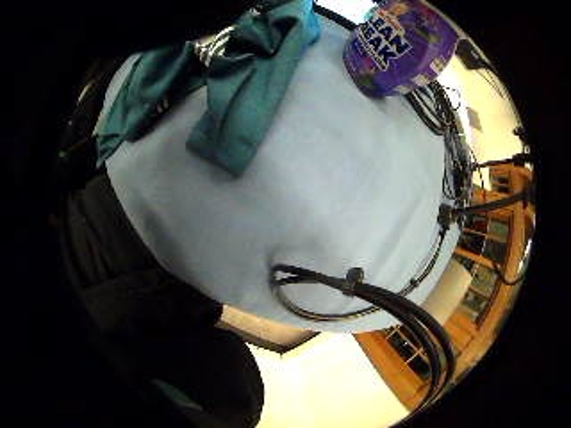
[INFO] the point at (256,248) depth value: 10 cm
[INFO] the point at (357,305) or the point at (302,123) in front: The point at (302,123)
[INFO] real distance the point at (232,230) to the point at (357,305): 16 cm
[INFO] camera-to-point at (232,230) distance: 10 cm
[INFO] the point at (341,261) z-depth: 11 cm
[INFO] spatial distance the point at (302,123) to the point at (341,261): 12 cm
